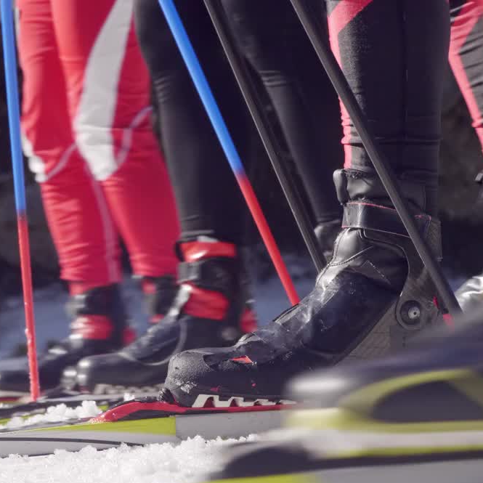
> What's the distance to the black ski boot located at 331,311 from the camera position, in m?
1.408 metres
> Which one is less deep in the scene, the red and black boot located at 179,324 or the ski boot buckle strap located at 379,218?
the ski boot buckle strap
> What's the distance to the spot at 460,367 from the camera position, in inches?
40.5 inches
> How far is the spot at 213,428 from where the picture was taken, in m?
1.411 metres
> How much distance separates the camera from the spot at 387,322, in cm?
142.0 centimetres
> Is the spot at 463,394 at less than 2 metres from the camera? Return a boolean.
true
